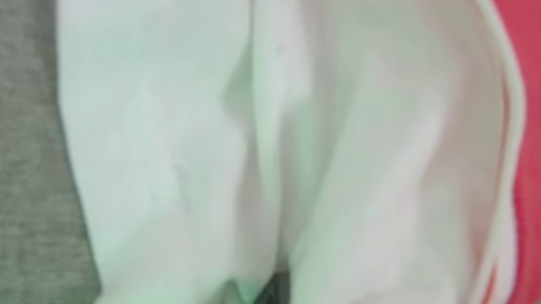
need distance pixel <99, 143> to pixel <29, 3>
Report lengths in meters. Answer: Pixel <99, 143> and pixel <29, 3> are 0.026 meters apart.
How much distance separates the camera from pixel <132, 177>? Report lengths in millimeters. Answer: Along the camera's viewing axis, pixel <132, 177> is 99 millimeters out.
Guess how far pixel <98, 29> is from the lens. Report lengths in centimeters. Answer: In camera coordinates, pixel <98, 29> has a depth of 9.5 centimeters.
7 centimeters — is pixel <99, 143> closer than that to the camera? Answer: No
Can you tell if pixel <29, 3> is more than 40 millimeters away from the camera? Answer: Yes
